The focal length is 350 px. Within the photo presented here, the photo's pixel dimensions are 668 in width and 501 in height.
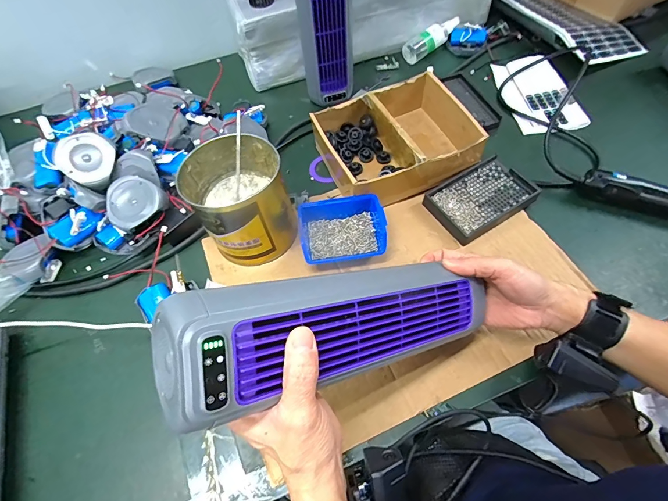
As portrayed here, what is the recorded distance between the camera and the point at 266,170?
482 mm

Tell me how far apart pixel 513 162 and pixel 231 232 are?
1.473 feet

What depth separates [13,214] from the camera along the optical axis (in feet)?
1.60

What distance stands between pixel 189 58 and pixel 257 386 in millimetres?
778

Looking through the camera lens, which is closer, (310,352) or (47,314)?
(310,352)

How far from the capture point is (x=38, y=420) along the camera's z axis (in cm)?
39.7

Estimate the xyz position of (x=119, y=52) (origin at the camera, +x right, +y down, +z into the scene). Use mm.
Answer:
(-435, -401, 712)

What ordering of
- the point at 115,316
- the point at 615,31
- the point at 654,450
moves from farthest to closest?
the point at 615,31 → the point at 654,450 → the point at 115,316

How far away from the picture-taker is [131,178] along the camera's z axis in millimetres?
491

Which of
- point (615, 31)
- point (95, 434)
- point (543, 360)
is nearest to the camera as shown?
point (543, 360)

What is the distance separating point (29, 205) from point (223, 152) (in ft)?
0.98

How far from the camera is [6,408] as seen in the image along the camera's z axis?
0.39 meters

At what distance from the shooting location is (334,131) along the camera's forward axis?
0.56m

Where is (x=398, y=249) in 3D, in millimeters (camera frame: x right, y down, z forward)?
(88, -1, 481)

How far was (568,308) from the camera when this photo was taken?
1.123 ft

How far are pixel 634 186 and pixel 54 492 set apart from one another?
30.71 inches

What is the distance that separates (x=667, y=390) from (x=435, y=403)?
215mm

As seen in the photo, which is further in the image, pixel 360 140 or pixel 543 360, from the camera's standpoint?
pixel 360 140

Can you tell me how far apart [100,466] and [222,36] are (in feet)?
2.58

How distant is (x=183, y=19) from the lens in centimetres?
73.0

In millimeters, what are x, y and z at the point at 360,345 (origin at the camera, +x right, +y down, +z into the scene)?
(20, 72, 268)

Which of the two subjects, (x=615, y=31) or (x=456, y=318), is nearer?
(x=456, y=318)

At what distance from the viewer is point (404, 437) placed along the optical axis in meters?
0.37
